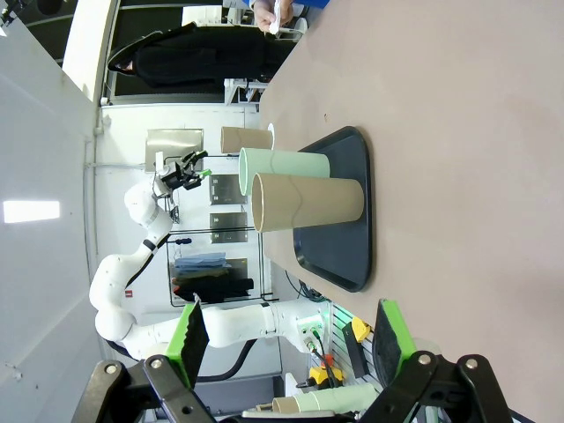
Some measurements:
The camera is separated from the spot at column 196, row 256 by 13.5 ft.
The camera is separated from the spot at column 20, row 112 by 5.8 ft.
The camera is separated from the spot at column 507, row 390 by 0.7 ft.
The camera is separated from the spot at column 109, row 176 by 12.7 ft.
The camera is separated from the spot at column 146, row 29 by 12.3 ft.
The camera is separated from the spot at column 339, row 174 by 1.8 ft.
The spot at column 278, row 386 lies at roughly 15.7 ft from the camera.
A straight line from the spot at column 109, row 176 to the spot at column 196, row 256 would be 5.3 ft long.
